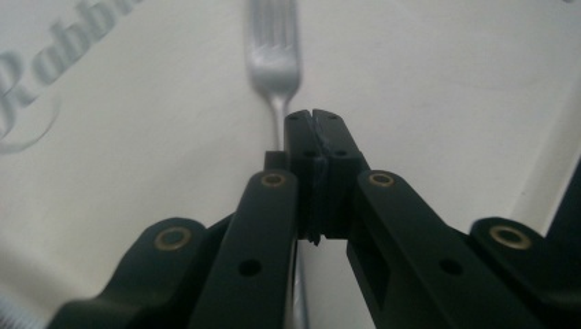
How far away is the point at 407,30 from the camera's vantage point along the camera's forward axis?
148 mm

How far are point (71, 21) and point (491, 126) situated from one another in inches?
7.95

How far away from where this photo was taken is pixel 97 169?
115 millimetres

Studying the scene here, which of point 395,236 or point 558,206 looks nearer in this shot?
point 395,236

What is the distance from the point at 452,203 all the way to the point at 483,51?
0.084m

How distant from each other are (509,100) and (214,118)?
155 millimetres

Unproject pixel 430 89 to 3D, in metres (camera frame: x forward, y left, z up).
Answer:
(0.148, -0.071, 0.037)

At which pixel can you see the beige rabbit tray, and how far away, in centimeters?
(439,82), 14.9 centimeters

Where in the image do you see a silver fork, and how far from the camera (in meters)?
(274, 58), 0.134 meters

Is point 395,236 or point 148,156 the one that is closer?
point 395,236

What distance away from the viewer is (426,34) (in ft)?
0.494

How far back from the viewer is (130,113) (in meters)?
0.121

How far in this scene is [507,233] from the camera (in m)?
0.063

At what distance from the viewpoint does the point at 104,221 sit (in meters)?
0.113

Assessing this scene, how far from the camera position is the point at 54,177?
0.112 m

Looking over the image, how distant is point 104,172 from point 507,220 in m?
0.132

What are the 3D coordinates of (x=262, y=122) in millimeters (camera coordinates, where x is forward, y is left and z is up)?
(131, 12, 18)

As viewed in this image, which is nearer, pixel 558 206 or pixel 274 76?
pixel 274 76

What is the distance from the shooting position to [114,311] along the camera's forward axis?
0.044 m
